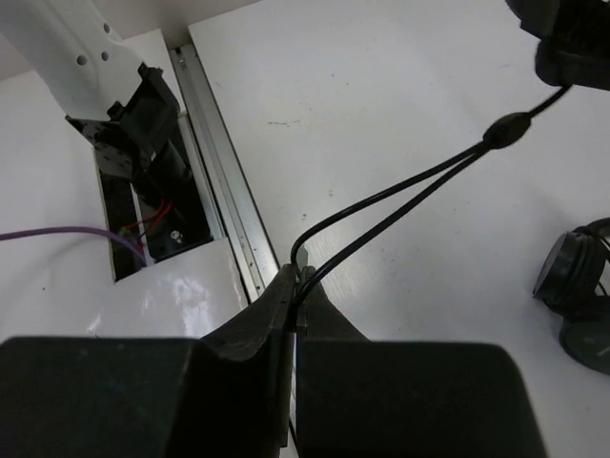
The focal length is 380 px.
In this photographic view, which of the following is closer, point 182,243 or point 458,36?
point 182,243

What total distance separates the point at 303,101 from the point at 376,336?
31.2cm

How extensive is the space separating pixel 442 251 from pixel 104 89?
1.108ft

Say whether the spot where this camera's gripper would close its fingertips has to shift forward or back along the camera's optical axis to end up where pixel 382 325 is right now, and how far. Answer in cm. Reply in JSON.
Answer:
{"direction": "forward", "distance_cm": 20.6}

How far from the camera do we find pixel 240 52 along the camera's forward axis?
1.803 ft

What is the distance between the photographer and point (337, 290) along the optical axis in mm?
375

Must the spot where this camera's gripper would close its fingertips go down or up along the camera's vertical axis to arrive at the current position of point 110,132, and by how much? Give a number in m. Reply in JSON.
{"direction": "up", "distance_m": 0.100}

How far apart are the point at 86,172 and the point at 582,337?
559mm

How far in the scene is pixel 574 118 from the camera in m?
0.44

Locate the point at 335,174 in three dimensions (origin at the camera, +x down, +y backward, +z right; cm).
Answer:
(-6.1, -43.8, 2.6)

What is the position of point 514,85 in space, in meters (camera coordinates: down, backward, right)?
(-0.180, -0.475, 0.257)

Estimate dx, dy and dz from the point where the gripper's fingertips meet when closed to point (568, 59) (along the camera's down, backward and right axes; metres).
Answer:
(-0.090, -0.009, 0.115)

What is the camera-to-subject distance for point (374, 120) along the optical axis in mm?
469

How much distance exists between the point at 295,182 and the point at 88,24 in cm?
24.2

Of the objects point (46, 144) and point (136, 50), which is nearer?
point (46, 144)

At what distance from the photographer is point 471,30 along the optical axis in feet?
1.73

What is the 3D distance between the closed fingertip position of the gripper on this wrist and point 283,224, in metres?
0.27

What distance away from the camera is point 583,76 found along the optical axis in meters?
0.16

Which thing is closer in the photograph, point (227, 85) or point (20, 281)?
point (20, 281)

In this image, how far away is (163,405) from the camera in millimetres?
30

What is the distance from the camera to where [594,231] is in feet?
1.16

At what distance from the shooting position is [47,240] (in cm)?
43.1

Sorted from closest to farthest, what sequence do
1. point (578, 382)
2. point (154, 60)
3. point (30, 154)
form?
1. point (578, 382)
2. point (30, 154)
3. point (154, 60)

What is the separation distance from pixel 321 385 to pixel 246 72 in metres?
0.56

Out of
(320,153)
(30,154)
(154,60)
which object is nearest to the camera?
(320,153)

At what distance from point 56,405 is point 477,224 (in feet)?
1.35

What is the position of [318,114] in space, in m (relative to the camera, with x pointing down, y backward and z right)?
(-0.143, -0.482, 0.007)
